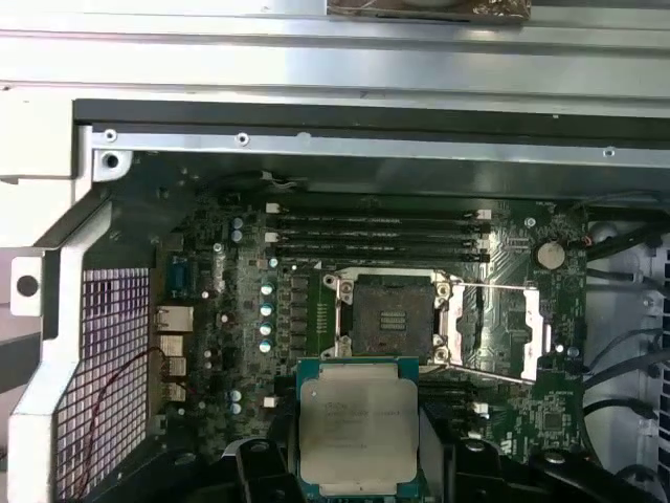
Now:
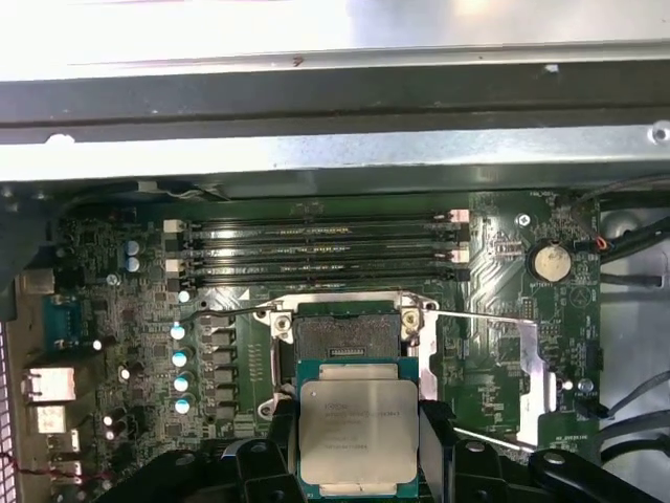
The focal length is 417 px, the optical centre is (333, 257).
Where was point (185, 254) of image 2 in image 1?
[277, 230]
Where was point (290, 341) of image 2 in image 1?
[350, 302]
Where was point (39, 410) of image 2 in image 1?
[164, 337]
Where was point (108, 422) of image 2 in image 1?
[207, 355]
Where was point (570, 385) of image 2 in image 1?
[561, 348]
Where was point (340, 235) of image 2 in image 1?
[393, 224]
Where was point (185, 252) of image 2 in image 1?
[277, 229]
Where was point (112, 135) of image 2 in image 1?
[330, 134]
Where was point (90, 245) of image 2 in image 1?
[202, 220]
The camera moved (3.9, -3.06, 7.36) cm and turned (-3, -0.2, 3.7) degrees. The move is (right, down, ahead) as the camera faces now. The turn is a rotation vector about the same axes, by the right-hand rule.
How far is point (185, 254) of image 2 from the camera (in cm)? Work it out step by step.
Same point in image 1: (277, 230)
Lens distortion: small
Corrected for the turn = (277, 230) rotated by (3, 0.2, -3.7) degrees = (276, 212)
Parallax in x = 276 - 185 = 91 px
Pixels from centre = 276 - 333 = -57 px
Depth = (focal length · move right - pixels from centre · move ahead) / parallax = (417 · 3.9 - (-57) · 7.36) / 91 = (1626.3 - (-419.52)) / 91 = 2045.82 / 91 = 22.5 cm
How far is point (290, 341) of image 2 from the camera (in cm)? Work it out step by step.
Same point in image 1: (350, 302)
Lens distortion: small
Corrected for the turn = (350, 302) rotated by (3, 0.2, -3.7) degrees = (354, 279)
Parallax in x = 354 - 290 = 64 px
Pixels from centre = 354 - 333 = 21 px
Depth = (focal length · move right - pixels from centre · move ahead) / parallax = (417 · 3.9 - 21 · 7.36) / 64 = (1626.3 - 154.56) / 64 = 1471.74 / 64 = 23.0 cm
